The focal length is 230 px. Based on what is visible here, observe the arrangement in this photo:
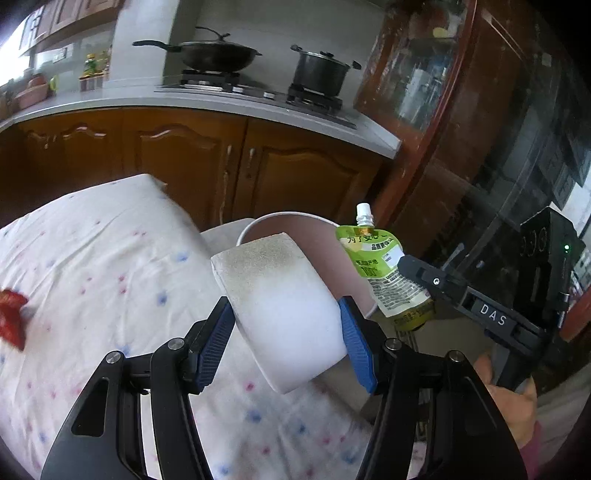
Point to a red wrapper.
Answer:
(11, 318)

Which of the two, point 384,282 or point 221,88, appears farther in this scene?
point 221,88

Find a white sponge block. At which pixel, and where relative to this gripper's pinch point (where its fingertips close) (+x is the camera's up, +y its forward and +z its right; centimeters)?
(281,303), offset (0.7, -2.8, -0.1)

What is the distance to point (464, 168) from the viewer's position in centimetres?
53.0

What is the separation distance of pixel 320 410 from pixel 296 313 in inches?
5.67

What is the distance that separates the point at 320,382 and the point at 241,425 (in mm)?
89

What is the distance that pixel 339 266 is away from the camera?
38.1cm

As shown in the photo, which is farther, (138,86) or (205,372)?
(138,86)

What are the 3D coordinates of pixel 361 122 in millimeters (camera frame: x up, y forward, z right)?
(505, 824, 322)

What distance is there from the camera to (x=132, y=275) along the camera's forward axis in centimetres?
22.1

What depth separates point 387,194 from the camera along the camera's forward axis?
708 mm

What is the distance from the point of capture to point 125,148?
0.61m

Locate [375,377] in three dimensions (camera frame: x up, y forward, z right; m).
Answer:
(-0.043, 0.060, 0.029)

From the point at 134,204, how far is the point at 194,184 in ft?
1.49

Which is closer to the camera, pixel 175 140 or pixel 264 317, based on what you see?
pixel 264 317

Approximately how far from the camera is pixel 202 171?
0.69 metres

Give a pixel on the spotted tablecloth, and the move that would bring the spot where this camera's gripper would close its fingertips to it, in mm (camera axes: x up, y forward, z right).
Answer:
(92, 259), offset (15, 83, -244)

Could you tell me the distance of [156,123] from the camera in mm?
568

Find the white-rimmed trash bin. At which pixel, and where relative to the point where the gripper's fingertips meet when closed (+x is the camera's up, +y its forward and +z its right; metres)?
[255,225], offset (0.059, 0.181, -0.040)

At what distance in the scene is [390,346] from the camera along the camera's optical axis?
0.07 metres

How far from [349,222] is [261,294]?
2.611ft
